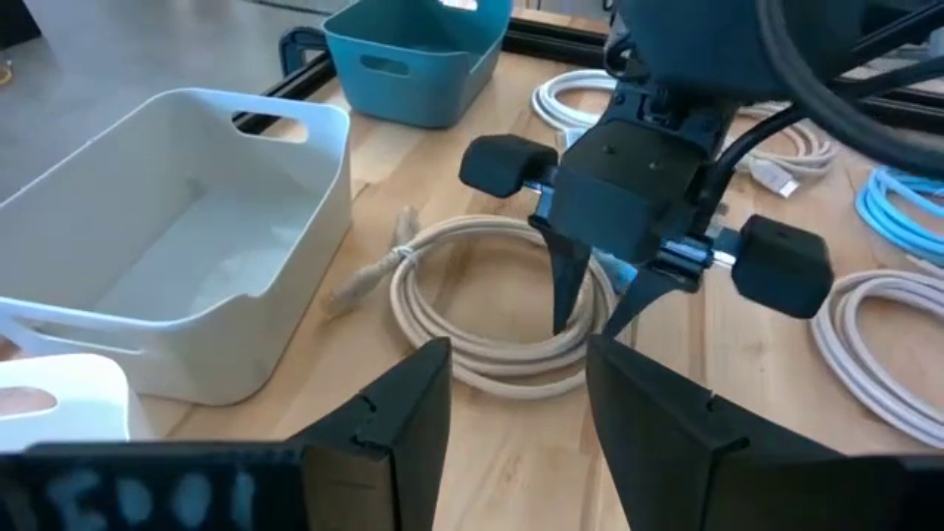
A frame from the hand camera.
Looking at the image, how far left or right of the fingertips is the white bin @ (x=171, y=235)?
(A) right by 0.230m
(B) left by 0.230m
B
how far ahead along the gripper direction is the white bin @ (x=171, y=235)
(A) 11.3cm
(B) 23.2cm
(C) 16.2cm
B
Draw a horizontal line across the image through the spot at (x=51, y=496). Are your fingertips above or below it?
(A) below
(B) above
B
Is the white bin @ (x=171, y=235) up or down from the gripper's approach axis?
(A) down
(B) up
A
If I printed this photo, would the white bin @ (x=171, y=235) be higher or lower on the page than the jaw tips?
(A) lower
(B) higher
B
